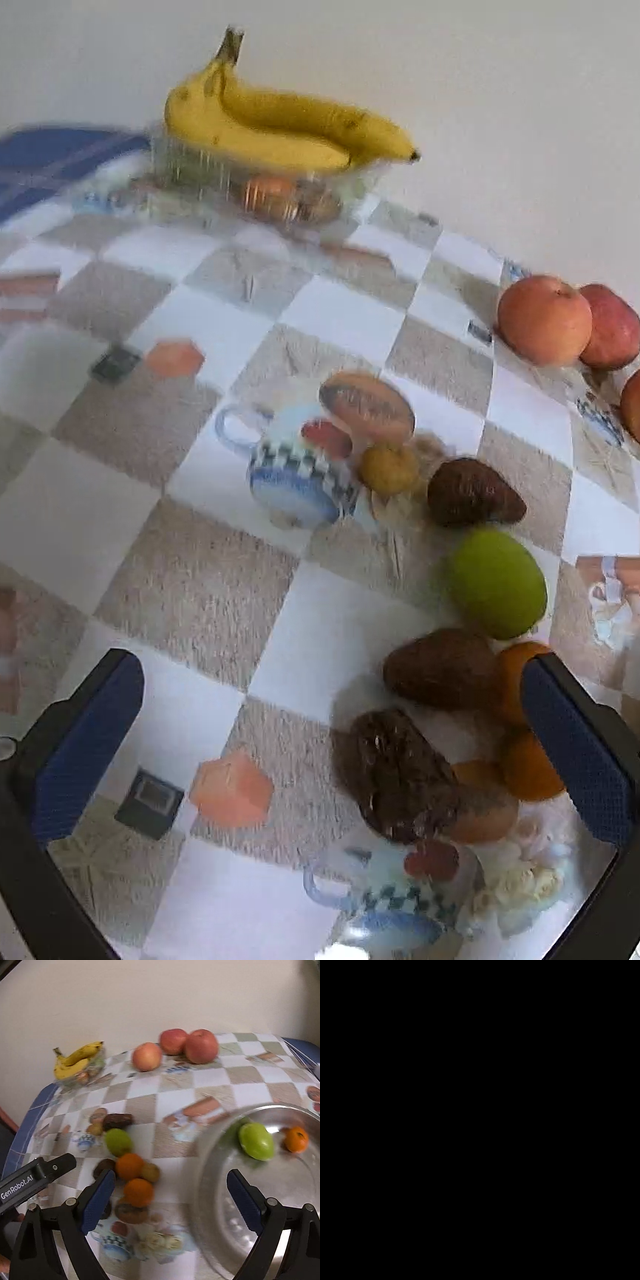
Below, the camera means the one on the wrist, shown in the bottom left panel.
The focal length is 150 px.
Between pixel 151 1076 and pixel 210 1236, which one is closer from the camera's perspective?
pixel 210 1236

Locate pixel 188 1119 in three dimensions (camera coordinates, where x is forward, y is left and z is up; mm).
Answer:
(225, -42, 1)

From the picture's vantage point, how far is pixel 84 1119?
0.311 metres

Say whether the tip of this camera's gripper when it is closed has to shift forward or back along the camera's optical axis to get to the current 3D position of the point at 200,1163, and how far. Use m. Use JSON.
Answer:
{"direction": "forward", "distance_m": 0.025}

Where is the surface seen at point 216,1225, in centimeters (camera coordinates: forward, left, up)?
(12.7, -6.0, -11.4)

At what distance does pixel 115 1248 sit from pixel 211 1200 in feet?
0.463

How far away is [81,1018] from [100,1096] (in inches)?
12.01

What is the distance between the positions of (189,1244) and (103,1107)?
28.9 cm

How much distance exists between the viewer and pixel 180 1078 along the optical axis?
0.284 metres

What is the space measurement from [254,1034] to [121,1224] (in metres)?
0.520

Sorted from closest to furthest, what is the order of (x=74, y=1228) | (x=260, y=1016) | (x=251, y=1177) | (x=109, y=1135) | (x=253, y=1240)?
(x=74, y=1228) < (x=253, y=1240) < (x=251, y=1177) < (x=109, y=1135) < (x=260, y=1016)

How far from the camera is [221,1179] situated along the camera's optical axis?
0.160 m

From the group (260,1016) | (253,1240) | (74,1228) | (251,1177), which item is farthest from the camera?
(260,1016)

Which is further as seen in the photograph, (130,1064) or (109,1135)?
(130,1064)

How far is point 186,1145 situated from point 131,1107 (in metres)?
0.130

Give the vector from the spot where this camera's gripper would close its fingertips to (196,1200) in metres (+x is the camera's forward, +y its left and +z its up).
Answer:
(0.003, -0.025, -0.034)

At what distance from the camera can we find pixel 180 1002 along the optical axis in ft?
1.058

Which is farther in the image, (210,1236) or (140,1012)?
(140,1012)

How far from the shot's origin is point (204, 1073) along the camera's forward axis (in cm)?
27.5

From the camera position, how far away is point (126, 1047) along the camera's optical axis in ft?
1.495

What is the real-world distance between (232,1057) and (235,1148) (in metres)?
0.232

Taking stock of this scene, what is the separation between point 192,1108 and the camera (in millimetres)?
234

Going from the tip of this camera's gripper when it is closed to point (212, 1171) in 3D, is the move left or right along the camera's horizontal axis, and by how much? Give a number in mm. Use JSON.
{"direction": "right", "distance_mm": 50}

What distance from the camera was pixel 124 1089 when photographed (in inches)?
12.51

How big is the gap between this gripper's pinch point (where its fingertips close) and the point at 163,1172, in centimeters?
6.9

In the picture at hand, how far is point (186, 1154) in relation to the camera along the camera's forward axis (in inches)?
7.70

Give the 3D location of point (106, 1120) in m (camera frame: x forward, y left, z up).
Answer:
(0.239, 0.089, 0.000)
